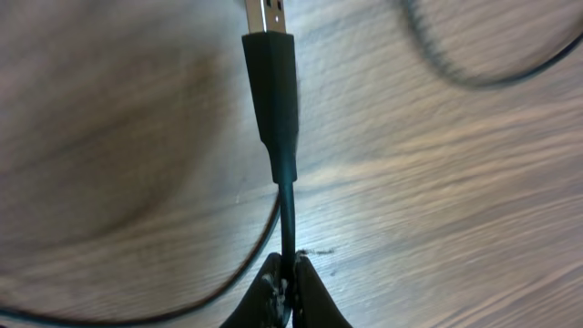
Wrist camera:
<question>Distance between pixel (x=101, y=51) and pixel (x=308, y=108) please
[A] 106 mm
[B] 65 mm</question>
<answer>A</answer>
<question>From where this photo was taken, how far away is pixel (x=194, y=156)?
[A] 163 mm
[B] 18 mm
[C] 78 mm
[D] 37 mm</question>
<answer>A</answer>
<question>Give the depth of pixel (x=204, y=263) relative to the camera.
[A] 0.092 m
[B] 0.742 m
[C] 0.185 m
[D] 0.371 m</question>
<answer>C</answer>
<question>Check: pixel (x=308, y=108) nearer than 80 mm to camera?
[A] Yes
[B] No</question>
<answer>B</answer>
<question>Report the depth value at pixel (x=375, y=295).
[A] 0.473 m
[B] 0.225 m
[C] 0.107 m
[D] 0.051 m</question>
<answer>B</answer>
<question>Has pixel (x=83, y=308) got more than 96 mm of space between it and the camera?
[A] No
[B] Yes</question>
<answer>B</answer>
